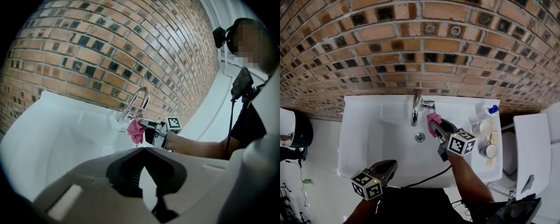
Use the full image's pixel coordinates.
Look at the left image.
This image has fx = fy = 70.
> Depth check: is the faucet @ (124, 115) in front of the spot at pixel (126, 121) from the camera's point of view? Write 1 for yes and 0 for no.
1
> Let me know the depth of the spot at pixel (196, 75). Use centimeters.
approx. 55.3 centimeters
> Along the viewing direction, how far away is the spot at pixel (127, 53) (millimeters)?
approx. 261 millimeters
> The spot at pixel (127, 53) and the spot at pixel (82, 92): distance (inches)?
approx. 12.1 inches
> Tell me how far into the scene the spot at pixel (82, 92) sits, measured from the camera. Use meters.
approx. 0.274 meters
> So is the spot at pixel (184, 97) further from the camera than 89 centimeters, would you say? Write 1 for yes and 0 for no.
0
